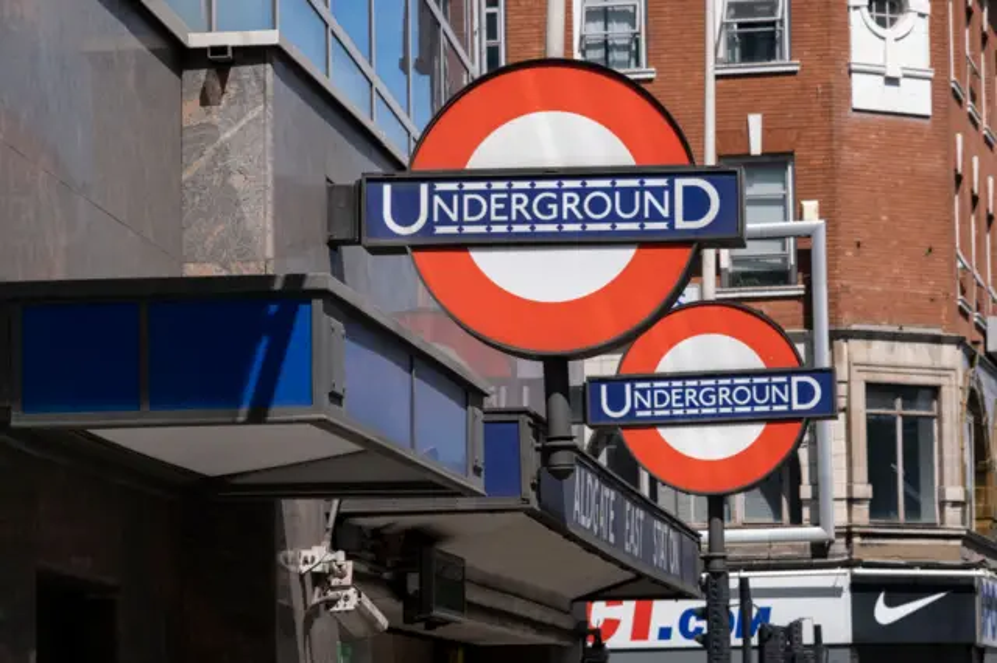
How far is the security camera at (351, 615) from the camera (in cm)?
1353.9
